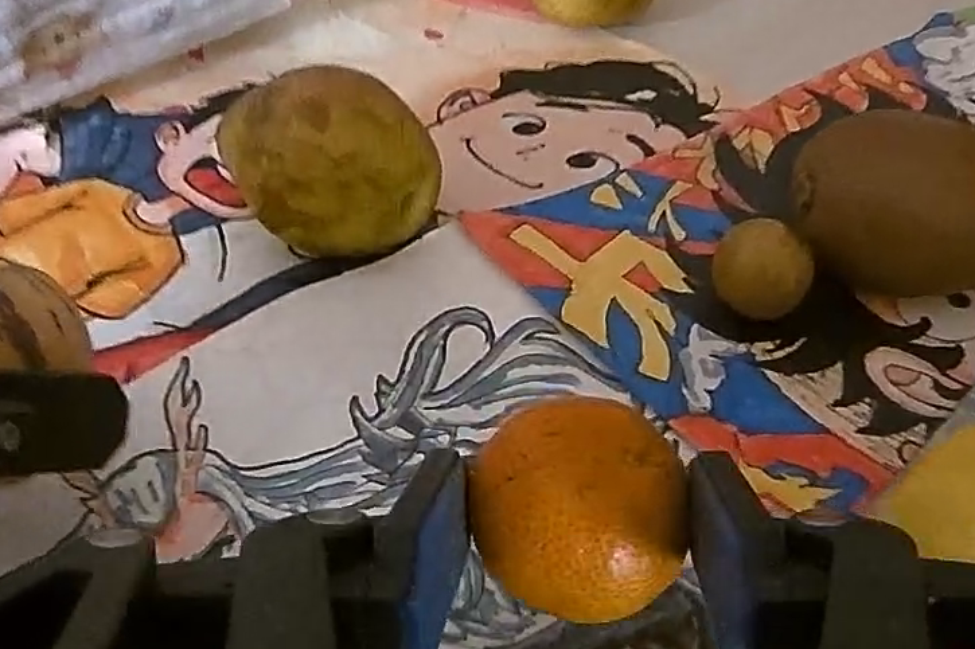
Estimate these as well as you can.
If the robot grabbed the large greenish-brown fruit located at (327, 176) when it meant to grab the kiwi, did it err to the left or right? left
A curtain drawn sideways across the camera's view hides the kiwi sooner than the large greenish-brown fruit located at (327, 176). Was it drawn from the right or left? right
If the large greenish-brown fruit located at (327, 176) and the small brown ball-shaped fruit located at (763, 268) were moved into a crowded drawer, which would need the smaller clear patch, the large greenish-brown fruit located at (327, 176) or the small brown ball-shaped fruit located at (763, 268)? the small brown ball-shaped fruit
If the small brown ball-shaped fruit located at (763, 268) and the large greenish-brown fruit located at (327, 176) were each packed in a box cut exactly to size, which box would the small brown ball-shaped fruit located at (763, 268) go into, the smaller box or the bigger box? the smaller box
